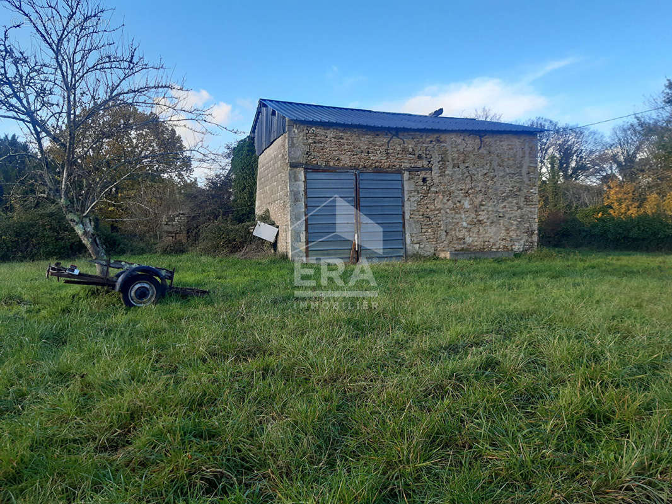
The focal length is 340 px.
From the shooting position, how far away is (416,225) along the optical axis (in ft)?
35.2

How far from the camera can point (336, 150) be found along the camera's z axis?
9.98 m

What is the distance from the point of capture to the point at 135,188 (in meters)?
14.8

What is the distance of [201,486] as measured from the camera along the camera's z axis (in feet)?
5.23

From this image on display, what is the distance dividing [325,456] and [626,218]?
771 inches

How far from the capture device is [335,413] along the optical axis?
2.10 m

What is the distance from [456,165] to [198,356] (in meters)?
10.4

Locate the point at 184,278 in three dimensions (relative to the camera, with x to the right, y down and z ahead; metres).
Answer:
(-3.04, 0.54, 6.82)

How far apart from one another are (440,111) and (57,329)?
15.7 m

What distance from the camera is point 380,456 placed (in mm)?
1722

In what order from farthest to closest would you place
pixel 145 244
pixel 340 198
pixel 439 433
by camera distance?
1. pixel 145 244
2. pixel 340 198
3. pixel 439 433

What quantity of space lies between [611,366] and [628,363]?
0.25 m

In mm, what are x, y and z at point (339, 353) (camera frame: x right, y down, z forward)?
(30, 861, 2900)

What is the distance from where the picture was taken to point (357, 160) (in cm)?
1013

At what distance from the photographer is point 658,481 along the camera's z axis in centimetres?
155

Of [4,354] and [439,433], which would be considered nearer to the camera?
[439,433]

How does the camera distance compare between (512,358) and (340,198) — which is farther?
(340,198)

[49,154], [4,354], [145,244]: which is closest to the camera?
[4,354]

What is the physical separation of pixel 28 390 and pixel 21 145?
6973mm

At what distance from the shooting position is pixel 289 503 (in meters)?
1.44

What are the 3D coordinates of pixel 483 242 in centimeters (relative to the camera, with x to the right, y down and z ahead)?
(498, -31, 1147)

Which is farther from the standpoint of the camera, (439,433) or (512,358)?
(512,358)

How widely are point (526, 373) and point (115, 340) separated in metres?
3.48
